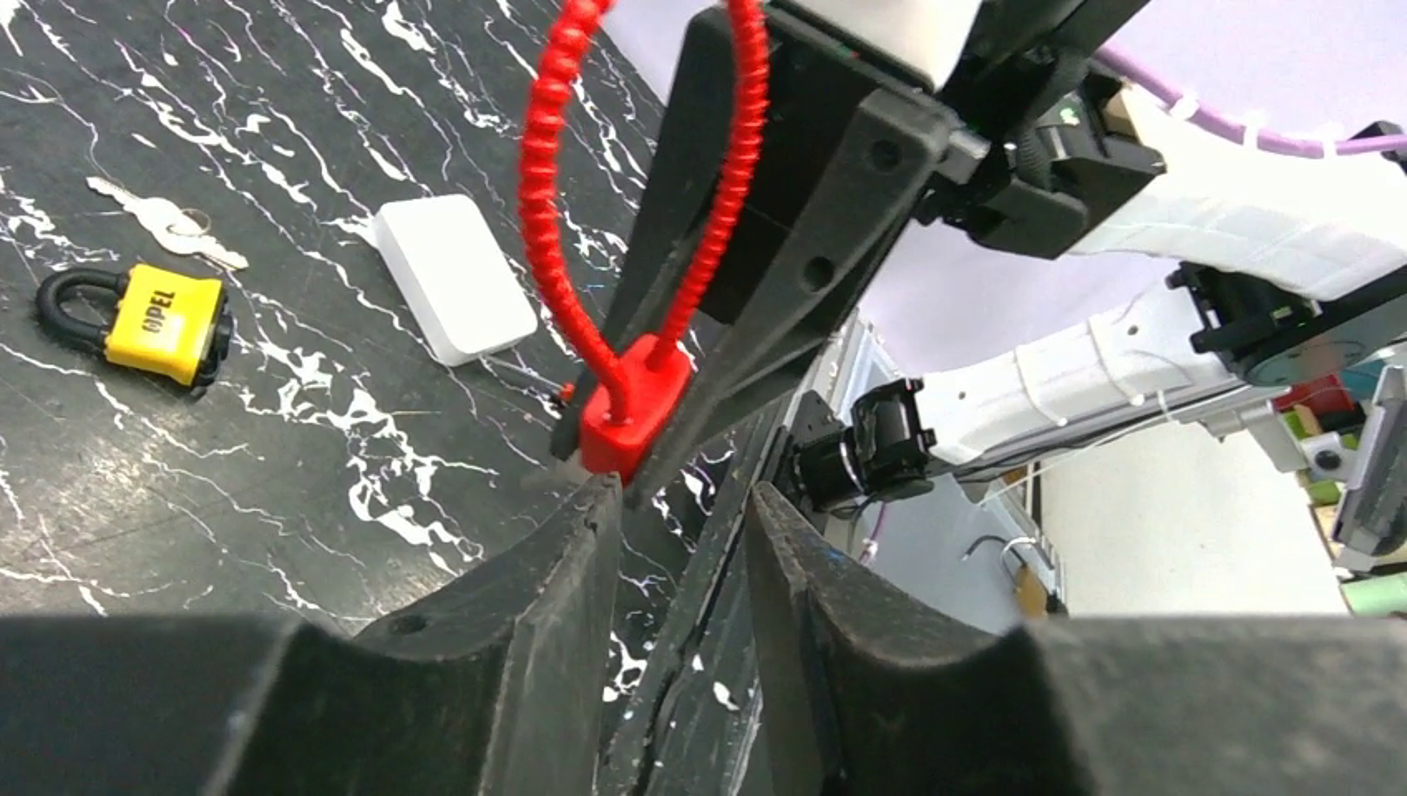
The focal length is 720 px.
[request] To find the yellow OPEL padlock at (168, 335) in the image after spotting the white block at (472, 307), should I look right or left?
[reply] Left
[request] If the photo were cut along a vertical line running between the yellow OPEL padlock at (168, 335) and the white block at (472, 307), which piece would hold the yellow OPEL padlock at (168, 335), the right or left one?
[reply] Left
